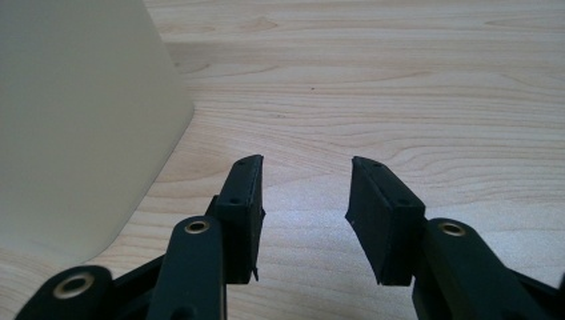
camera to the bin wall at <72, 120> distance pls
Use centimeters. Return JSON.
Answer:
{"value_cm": 13.3}
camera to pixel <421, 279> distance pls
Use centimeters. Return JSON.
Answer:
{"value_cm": 7.1}
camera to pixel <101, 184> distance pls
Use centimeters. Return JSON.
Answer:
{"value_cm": 15.4}
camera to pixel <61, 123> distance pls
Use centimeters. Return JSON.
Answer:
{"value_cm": 12.9}
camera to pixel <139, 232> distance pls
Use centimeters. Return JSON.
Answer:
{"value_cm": 17.1}
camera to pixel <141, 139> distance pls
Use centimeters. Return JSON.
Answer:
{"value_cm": 17.5}
